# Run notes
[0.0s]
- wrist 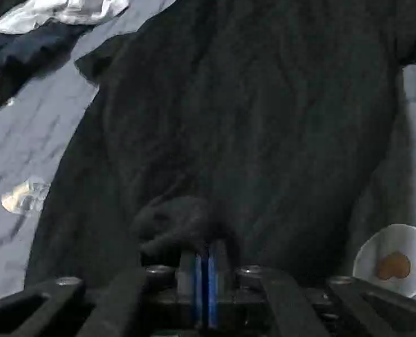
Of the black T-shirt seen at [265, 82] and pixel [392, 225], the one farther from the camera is the black T-shirt seen at [265, 82].
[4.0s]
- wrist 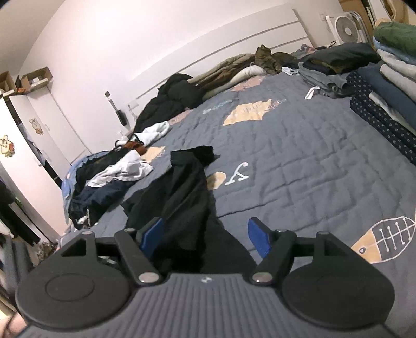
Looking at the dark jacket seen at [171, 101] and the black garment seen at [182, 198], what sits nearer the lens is the black garment.
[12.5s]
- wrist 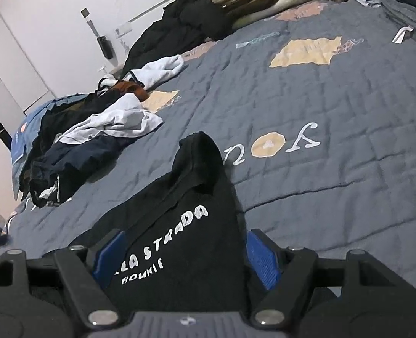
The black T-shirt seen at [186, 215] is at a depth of 34.5 centimeters.
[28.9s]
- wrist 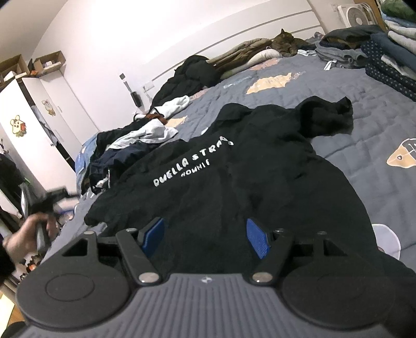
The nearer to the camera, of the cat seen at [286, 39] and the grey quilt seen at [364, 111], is the grey quilt.
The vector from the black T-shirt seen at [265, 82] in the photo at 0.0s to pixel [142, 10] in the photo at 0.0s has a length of 40.3 centimeters.
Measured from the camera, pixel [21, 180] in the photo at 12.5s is 111.4 centimeters away.
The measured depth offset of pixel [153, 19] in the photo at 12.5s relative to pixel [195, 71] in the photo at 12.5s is 67.8 centimeters.
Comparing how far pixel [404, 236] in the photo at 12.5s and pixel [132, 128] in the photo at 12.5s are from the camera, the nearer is pixel [404, 236] in the photo at 12.5s.
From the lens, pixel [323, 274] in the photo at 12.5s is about 8.3 centimeters away.
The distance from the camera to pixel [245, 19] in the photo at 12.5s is 120.0 centimeters.
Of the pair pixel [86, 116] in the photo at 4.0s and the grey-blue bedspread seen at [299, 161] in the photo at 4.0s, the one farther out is pixel [86, 116] in the photo at 4.0s.
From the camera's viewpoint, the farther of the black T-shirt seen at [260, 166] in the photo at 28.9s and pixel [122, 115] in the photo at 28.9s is pixel [122, 115] in the photo at 28.9s.
